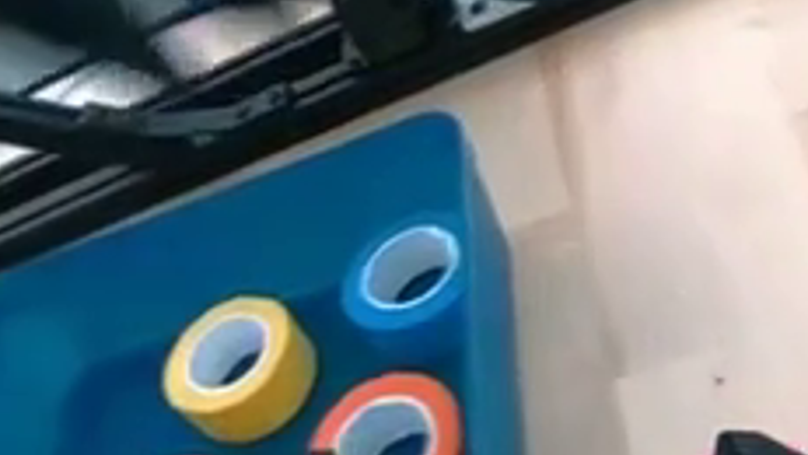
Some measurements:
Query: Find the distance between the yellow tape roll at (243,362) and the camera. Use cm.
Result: Roughly 49.2 cm.
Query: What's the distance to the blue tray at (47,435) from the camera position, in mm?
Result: About 533 mm.
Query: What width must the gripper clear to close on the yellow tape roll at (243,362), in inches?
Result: Around 2.3 in, I'd say.
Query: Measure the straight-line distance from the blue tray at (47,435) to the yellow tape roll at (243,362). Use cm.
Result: About 11.4 cm apart.
